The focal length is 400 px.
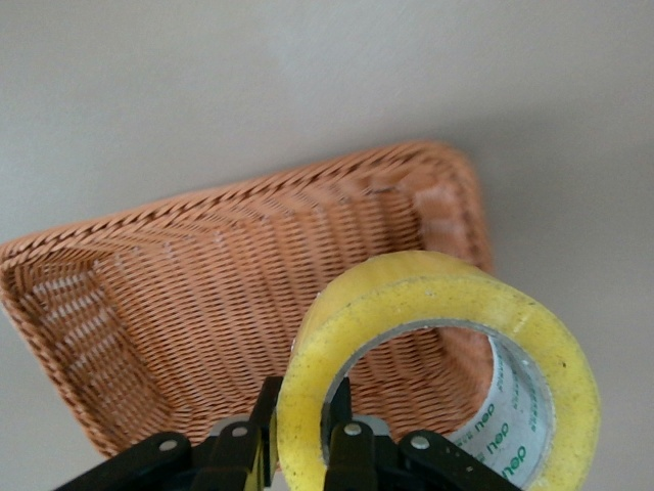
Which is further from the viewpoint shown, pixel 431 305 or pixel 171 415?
pixel 171 415

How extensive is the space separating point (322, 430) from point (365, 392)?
24.4 cm

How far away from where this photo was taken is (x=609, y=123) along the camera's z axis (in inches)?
10.26

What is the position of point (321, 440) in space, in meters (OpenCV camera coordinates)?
(-0.003, 0.063, 0.130)

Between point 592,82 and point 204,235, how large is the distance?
29.2 centimetres

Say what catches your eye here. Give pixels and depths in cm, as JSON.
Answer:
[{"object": "tape", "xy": [429, 297], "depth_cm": 11.8}, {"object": "basket", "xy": [153, 307], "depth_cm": 34.6}]

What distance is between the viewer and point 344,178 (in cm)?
23.4

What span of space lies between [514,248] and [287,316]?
19.0cm

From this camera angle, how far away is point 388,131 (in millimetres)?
276

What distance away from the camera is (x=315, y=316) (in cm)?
14.4

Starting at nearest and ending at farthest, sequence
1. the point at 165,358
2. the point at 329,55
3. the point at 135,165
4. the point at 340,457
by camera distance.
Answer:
the point at 340,457, the point at 329,55, the point at 135,165, the point at 165,358

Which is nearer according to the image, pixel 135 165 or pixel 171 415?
pixel 135 165

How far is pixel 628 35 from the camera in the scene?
24.1 centimetres

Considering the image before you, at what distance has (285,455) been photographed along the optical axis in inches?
5.16

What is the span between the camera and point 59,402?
1.346 ft

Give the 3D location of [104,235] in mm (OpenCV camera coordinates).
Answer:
(-150, -9, 261)

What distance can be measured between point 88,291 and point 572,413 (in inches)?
13.81

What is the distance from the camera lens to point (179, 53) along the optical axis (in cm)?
26.9
